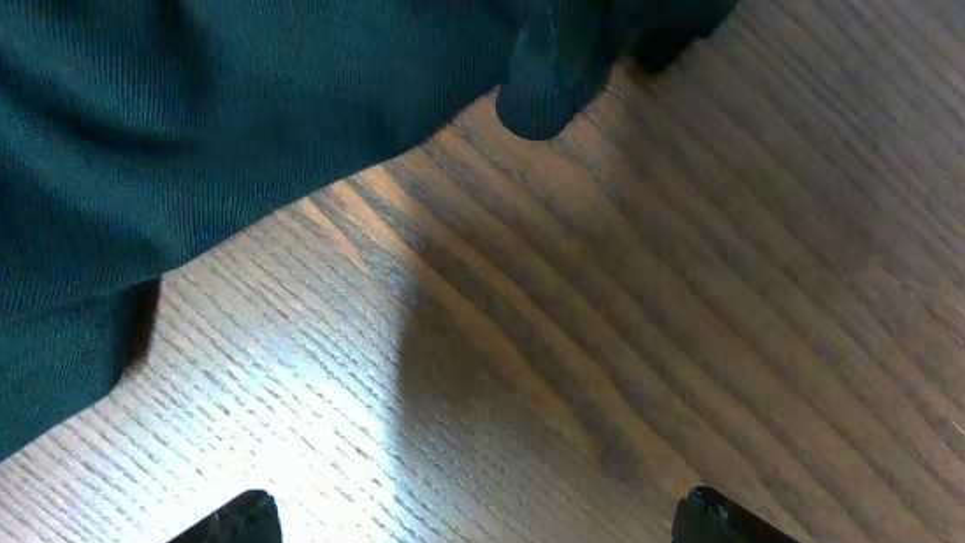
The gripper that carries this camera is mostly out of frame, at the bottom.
To face the dark garment located at (129, 122) head-on, the hand should translate 7.4 cm left and 5.6 cm up.
The remaining forward travel before the fingers are even with the dark garment located at (129, 122) is 5.6 cm.
